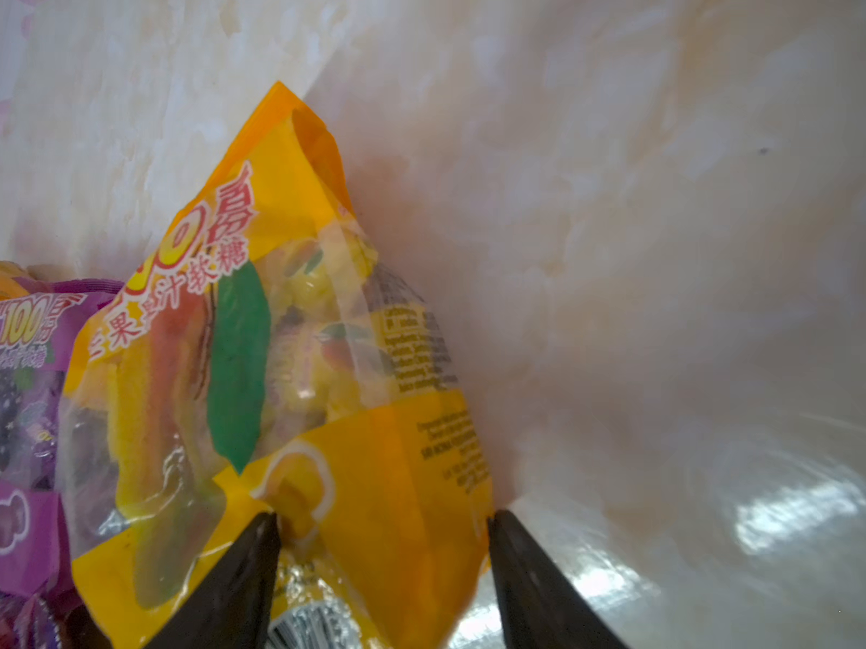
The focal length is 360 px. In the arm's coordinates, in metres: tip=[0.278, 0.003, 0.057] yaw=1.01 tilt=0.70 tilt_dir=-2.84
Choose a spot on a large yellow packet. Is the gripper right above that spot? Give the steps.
Large yellow packet: at (262, 388)
Spot straight below the gripper: (376, 534)
Error right in the image ≈ -0.023 m
Error up in the image ≈ 0.036 m
Image right, in the arm's axes = (cos(yaw), sin(yaw)) = (cos(1.01), sin(1.01)) = (0.532, 0.847)
Image up, in the arm's axes = (-sin(yaw), cos(yaw)) = (-0.847, 0.532)
Move = error right × image right + error up × image up = -0.023 × (0.532, 0.847) + 0.036 × (-0.847, 0.532) = (-0.043, 0.000) m
Target = tip + move = (0.278, 0.003) + (-0.043, 0.000) = (0.235, 0.003) m
Length of the move = √((-0.043)² + 0.000²) = 0.043 m
Lined up (within 0.02 m)? 0.043 ≥ 0.02, so no
